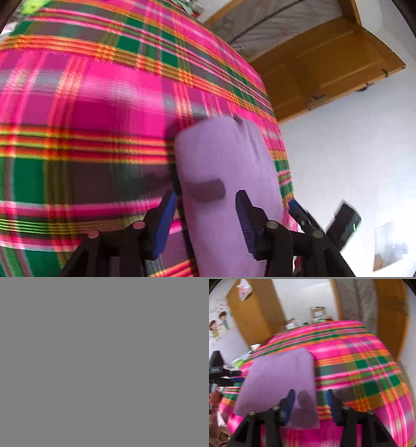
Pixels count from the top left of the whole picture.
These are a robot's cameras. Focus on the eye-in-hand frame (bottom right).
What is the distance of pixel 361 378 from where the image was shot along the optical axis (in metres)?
0.173

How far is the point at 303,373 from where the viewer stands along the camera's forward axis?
180mm

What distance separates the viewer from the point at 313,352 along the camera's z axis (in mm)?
295

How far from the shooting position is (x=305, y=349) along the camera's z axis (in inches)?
9.80

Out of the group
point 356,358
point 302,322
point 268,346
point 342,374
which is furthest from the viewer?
point 302,322

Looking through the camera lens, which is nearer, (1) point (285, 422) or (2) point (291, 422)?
(1) point (285, 422)

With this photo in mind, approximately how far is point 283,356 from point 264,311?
3.913 ft

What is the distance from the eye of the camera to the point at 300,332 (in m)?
0.509

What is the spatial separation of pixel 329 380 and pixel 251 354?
0.578 meters

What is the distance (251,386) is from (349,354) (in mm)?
288

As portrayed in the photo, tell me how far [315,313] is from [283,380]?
4.353 ft

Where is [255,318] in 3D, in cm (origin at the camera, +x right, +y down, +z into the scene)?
(-86.3, -70.3, 93.9)

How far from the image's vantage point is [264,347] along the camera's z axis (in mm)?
512

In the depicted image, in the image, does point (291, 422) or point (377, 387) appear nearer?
point (291, 422)

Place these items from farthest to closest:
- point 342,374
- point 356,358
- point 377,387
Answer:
point 356,358 > point 342,374 > point 377,387

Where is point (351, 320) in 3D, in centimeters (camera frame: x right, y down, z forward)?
(27.2, -30.0, 50.1)

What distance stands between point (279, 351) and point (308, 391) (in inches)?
11.59

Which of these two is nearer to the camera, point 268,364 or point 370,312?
point 268,364

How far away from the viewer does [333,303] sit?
1121 millimetres

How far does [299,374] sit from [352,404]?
0.126 meters

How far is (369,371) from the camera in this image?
17.8 cm

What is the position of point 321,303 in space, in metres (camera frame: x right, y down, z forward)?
(0.152, -1.010, 1.165)

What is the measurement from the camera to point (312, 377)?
0.552ft
